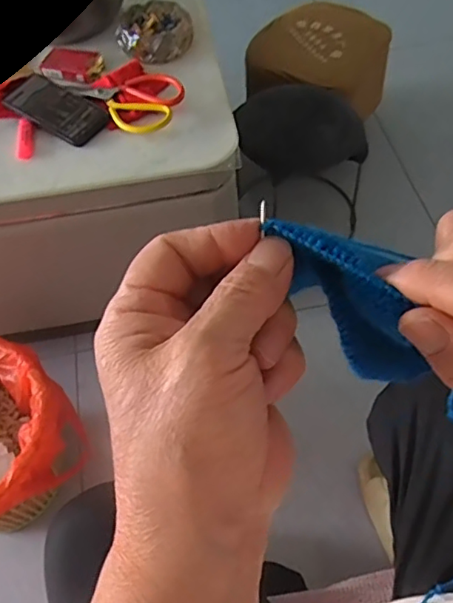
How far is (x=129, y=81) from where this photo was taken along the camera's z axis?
2.816 feet

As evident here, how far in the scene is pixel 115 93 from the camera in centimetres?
85.0

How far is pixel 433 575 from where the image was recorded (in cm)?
46.4

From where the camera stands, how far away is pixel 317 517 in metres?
0.940

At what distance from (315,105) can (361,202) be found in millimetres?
237

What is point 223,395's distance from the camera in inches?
6.90

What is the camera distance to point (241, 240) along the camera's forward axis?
213 mm

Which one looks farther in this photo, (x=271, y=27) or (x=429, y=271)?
(x=271, y=27)

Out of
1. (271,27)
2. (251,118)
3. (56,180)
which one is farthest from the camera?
(271,27)

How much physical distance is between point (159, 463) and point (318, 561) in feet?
2.826

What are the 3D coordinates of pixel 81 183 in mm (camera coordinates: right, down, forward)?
(-204, -166, 795)

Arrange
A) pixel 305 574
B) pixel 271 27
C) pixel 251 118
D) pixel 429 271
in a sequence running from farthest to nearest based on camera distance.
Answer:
1. pixel 271 27
2. pixel 251 118
3. pixel 305 574
4. pixel 429 271

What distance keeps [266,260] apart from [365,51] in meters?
1.172

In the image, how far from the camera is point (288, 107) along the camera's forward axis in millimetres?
1096

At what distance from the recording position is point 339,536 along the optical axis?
932mm

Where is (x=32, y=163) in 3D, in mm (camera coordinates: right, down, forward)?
(-276, -196, 803)

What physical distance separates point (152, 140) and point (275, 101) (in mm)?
380

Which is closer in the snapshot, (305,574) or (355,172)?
(305,574)

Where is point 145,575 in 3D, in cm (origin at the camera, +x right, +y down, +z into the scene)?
(-2.5, 8.6, 17.5)

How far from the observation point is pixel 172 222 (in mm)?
840

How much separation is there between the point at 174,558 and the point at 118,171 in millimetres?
683

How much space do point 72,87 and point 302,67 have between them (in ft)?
1.935

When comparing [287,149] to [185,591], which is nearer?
[185,591]
